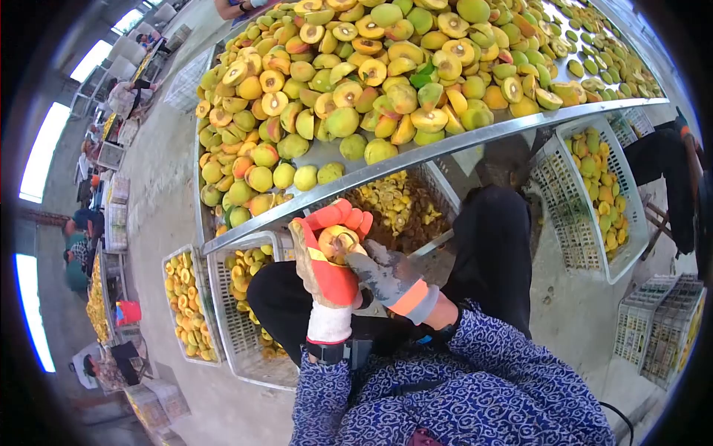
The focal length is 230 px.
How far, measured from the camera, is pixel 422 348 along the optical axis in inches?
14.70

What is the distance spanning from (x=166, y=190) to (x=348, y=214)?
173.6cm

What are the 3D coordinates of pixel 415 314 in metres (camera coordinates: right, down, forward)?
(0.070, 0.116, 0.292)

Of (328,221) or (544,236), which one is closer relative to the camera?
(328,221)

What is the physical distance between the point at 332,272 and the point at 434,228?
48.8 cm

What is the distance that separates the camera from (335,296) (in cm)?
29.7

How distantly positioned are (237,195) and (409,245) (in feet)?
1.703

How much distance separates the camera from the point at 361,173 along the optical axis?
398 millimetres

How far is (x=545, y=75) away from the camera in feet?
1.016

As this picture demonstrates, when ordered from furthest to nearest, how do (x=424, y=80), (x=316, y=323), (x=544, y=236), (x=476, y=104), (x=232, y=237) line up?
(x=544, y=236)
(x=232, y=237)
(x=476, y=104)
(x=424, y=80)
(x=316, y=323)

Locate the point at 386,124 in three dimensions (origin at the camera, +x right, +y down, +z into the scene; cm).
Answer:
(4.2, -20.0, 40.5)

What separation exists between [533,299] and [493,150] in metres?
0.586

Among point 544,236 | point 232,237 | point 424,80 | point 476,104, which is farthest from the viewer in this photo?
point 544,236

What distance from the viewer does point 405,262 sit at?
1.026 feet

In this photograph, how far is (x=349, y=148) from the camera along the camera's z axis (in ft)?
1.460

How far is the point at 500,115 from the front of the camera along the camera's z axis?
395 millimetres

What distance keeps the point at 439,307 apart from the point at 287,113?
457 mm

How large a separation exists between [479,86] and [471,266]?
14.58 inches

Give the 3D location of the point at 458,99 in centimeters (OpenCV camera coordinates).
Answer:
(18.1, -25.2, 36.3)

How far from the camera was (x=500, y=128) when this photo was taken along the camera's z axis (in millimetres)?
347

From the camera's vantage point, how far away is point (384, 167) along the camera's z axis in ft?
1.274

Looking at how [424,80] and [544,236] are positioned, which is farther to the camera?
[544,236]

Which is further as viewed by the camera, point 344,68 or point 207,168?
point 207,168
